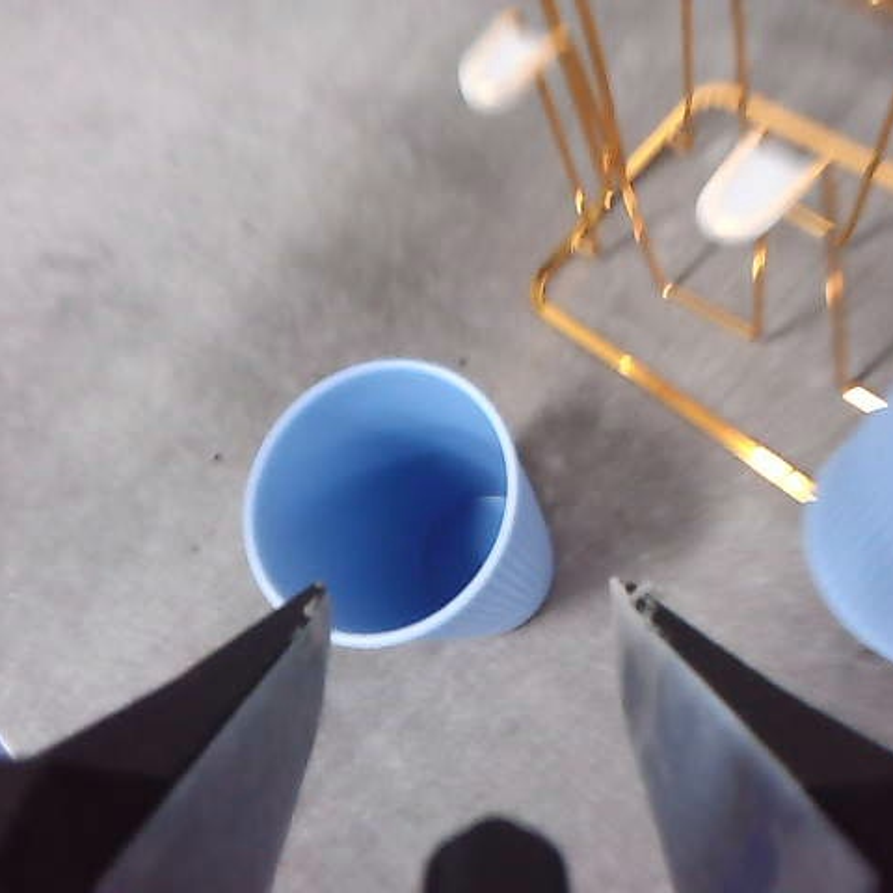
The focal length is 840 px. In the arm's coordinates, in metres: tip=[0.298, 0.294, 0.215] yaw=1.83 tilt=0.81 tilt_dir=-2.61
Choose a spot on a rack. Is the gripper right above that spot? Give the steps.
Rack: at (676, 399)
Where the gripper would land: (631, 738)
Error right in the image ≈ 0.026 m
Error up in the image ≈ 0.125 m
Image right, in the arm's axes = (cos(yaw), sin(yaw)) = (cos(1.83), sin(1.83)) = (-0.256, 0.967)
Image up, in the arm's axes = (-sin(yaw), cos(yaw)) = (-0.967, -0.256)
Move = error right * image right + error up * image up = 0.026 * (-0.256, 0.967) + 0.125 * (-0.967, -0.256) = (-0.128, -0.007) m
Target = tip + move = (0.298, 0.294) + (-0.128, -0.007) = (0.170, 0.287) m
Length of the move = sqrt((-0.128)^2 + (-0.007)^2) = 0.128 m
Lined up (within 0.02 m)? 0.128 >= 0.02, so no
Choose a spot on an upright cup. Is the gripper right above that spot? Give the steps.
Upright cup: at (397, 501)
Where the gripper would land: (631, 738)
Error right in the image ≈ -0.079 m
Error up in the image ≈ 0.082 m
Image right, in the arm's axes = (cos(yaw), sin(yaw)) = (cos(1.83), sin(1.83)) = (-0.256, 0.967)
Image up, in the arm's axes = (-sin(yaw), cos(yaw)) = (-0.967, -0.256)
Move = error right * image right + error up * image up = -0.079 * (-0.256, 0.967) + 0.082 * (-0.967, -0.256) = (-0.059, -0.097) m
Target = tip + move = (0.298, 0.294) + (-0.059, -0.097) = (0.239, 0.197) m
Length of the move = sqrt((-0.059)^2 + (-0.097)^2) = 0.114 m
Lined up (within 0.02 m)? 0.114 >= 0.02, so no
